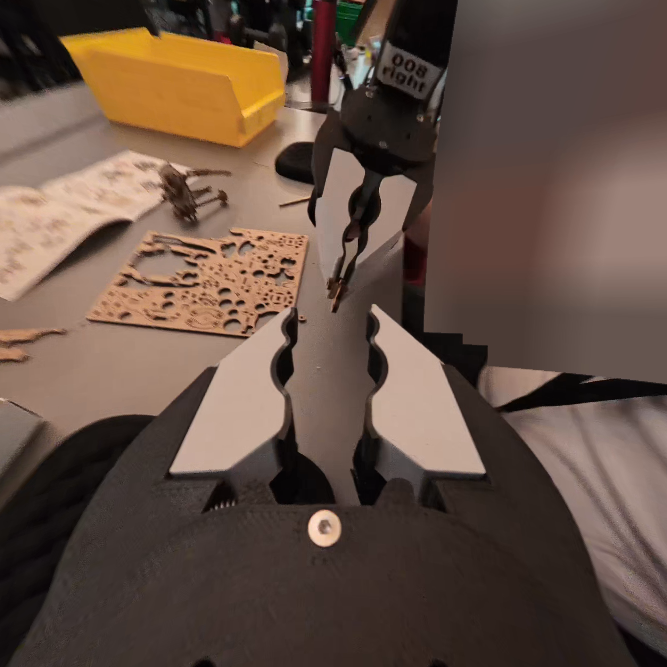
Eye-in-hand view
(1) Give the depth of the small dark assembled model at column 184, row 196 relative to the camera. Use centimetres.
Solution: 33.6 centimetres.
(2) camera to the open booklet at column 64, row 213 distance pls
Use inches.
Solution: 12.3 inches.
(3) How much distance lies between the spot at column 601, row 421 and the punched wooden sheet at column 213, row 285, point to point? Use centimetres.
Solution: 36.7 centimetres.
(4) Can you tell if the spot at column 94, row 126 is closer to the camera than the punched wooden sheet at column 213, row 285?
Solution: Nope.
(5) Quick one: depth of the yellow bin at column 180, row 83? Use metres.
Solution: 0.440 metres.
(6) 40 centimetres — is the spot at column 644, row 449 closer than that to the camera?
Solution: Yep.
